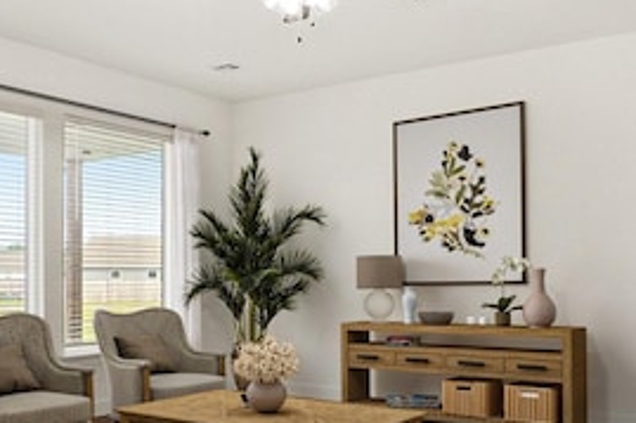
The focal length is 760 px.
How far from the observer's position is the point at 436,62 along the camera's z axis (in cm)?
637

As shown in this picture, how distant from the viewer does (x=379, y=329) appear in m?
6.15

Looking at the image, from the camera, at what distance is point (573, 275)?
5.76 m

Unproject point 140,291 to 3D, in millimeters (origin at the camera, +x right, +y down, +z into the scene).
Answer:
(-1585, 727, 6668)

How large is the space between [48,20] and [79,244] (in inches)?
70.7

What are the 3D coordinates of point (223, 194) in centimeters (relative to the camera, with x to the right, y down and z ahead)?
(-94, -15, 748)

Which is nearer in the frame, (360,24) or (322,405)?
(322,405)

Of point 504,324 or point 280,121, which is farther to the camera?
point 280,121

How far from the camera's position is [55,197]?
591cm

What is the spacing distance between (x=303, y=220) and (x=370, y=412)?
3.55 metres

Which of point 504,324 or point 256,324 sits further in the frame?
point 256,324

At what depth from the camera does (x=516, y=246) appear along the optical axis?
19.6 ft

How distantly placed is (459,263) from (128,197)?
2.90m

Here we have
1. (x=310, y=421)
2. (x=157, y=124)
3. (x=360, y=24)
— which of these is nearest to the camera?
(x=310, y=421)

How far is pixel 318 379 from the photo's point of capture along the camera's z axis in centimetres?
693

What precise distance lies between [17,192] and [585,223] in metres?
4.30

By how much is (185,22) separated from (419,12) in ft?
5.16

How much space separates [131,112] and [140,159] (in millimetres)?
436

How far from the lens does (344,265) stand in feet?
22.6

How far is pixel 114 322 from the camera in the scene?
17.8 ft

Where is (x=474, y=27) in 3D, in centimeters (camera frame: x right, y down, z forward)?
(109, -127, 546)

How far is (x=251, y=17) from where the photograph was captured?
519cm

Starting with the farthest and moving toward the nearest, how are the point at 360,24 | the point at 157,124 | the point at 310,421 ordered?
the point at 157,124
the point at 360,24
the point at 310,421
